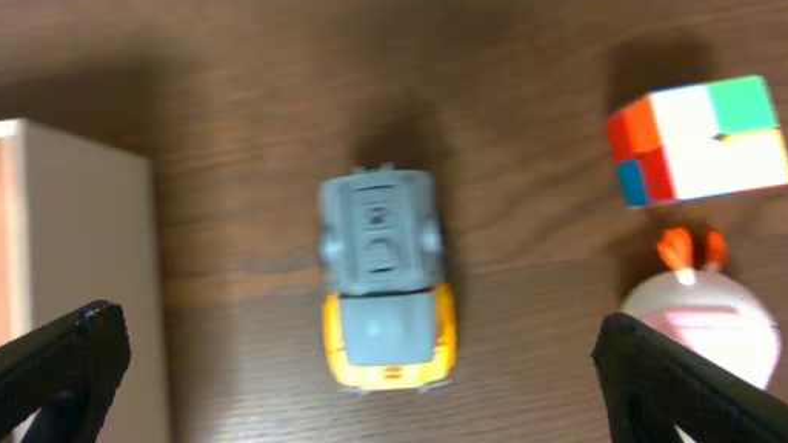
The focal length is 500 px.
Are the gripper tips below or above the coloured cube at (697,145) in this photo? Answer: below
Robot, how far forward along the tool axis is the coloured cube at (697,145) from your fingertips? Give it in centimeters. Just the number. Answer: 13.0
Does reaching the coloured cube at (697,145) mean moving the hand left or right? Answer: right
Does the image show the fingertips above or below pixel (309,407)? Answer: above
